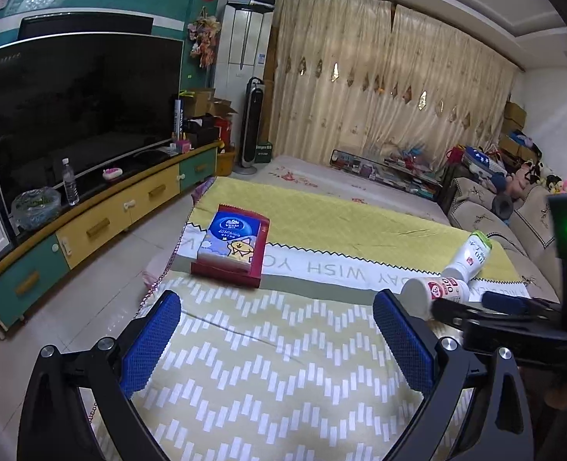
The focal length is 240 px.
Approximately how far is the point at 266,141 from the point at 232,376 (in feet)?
8.98

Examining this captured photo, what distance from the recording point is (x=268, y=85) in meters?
2.28

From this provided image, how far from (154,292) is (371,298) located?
0.22 metres

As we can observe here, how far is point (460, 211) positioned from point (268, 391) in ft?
7.04

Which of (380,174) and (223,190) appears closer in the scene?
(223,190)

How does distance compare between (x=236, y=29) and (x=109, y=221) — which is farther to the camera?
(x=236, y=29)

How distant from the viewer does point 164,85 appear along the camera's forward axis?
1.37 meters

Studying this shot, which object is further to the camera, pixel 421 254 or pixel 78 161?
pixel 78 161

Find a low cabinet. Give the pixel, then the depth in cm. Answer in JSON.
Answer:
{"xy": [94, 229], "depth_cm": 94.8}

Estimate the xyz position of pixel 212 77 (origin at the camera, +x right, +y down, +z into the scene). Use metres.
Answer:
(-0.706, -1.543, 1.969)

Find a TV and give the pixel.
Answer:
(75, 116)

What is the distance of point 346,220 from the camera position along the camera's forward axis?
0.33m

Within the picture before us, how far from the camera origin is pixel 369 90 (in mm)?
2239

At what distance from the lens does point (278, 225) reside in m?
0.31

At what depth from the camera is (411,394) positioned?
143mm

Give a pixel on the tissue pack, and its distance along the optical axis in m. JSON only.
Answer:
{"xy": [234, 242], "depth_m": 0.227}

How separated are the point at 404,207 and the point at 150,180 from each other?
198.1cm

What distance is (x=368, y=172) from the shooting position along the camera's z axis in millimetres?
2337

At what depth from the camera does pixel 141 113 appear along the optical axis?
4.257 feet

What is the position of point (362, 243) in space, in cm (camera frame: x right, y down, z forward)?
(10.7, 1.7, 31.2)

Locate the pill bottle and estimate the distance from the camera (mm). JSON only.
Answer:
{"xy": [433, 293], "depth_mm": 192}
